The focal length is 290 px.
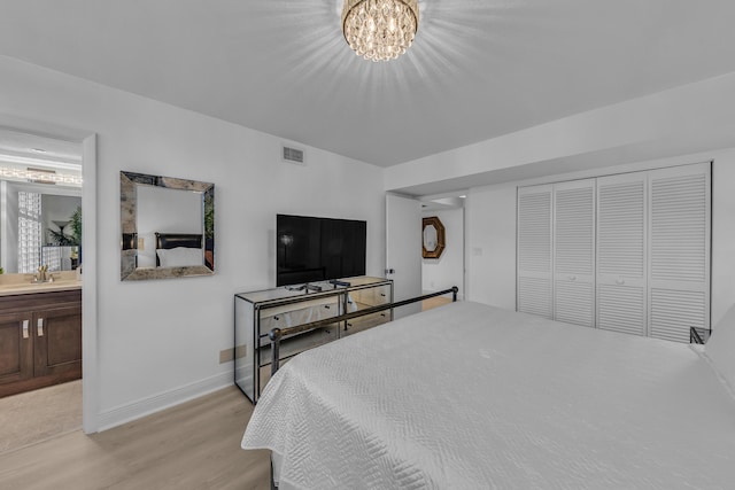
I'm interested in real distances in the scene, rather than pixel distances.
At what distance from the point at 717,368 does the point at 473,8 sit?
202cm

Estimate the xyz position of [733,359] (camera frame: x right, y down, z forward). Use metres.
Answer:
(1.59, 0.50, 1.26)

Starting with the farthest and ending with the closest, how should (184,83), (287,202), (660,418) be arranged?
(287,202)
(184,83)
(660,418)

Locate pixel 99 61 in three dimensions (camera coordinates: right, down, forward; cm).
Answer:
(-162, -111, 175)

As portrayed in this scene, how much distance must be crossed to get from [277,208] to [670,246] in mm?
3661

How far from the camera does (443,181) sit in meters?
3.52

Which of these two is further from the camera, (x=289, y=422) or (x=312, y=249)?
(x=312, y=249)

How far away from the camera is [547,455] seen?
0.84m

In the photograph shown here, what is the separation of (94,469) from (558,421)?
95.6 inches

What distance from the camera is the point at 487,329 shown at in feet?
6.45

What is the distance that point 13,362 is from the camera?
2.38 m

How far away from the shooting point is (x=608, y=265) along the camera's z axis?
9.53 ft

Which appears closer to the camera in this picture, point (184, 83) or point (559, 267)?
point (184, 83)

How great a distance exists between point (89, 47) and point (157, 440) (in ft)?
7.97

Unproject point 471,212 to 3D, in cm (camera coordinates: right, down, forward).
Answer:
(141, -44, 392)

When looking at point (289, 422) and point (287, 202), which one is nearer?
point (289, 422)

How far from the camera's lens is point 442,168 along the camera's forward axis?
3.41 meters

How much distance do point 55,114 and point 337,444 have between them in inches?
101

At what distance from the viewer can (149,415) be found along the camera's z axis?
2184mm

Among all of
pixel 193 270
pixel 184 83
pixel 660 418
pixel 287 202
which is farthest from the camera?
pixel 287 202

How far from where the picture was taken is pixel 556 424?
0.99 meters

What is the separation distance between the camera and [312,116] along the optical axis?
8.18 ft

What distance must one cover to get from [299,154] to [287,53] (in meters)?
1.46
